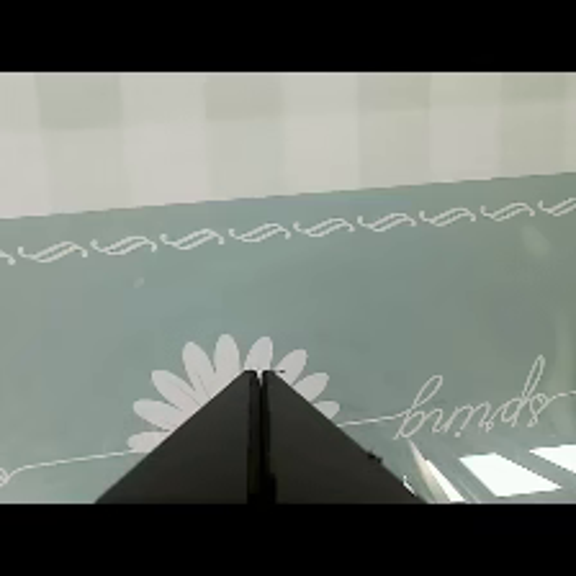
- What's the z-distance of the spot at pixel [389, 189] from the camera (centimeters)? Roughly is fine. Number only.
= 33
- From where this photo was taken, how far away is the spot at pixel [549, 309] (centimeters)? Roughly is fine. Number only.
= 36
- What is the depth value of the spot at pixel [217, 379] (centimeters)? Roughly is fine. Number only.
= 33
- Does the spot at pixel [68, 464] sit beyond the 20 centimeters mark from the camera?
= Yes.
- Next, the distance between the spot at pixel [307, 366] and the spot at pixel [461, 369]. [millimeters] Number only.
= 92
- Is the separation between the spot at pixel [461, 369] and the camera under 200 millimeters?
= No.
